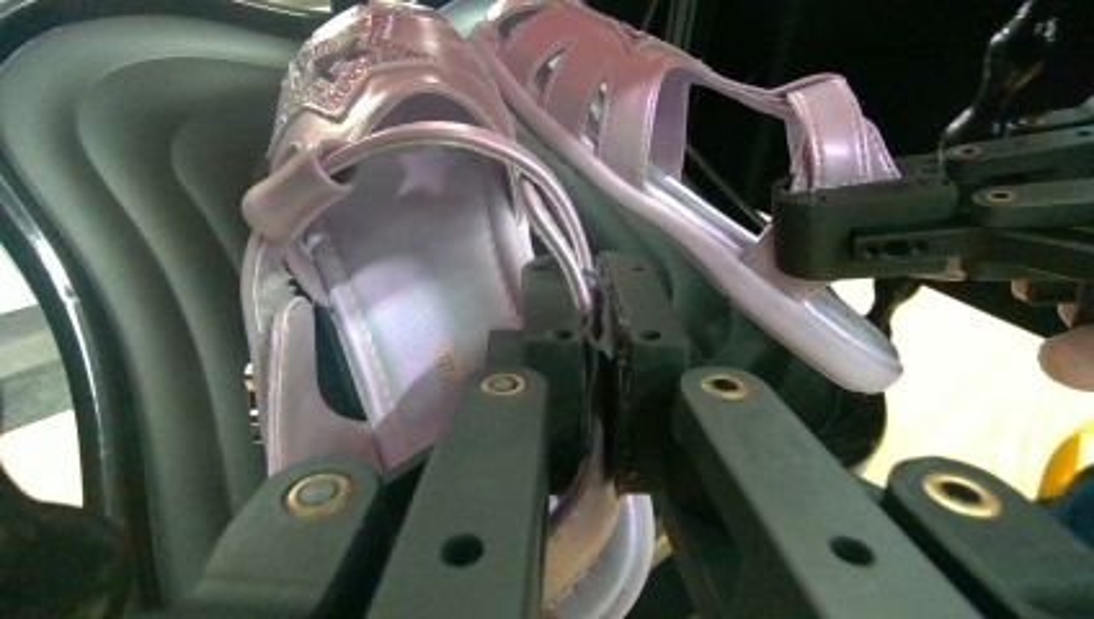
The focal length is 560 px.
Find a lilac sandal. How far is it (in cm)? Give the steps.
Pixel: (401, 199)
Edge pixels: (252, 240), (582, 232)
Apparent size = sqrt((582 - 252)**2 + (240 - 232)**2) = 330 px
Real size ~ 6.9 cm
Distance from the camera = focal length * real size / apparent size = 560 * 6.9 / 330 = 11.7 cm
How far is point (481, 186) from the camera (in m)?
0.131
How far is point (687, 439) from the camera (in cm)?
7.3
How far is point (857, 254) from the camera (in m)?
0.137
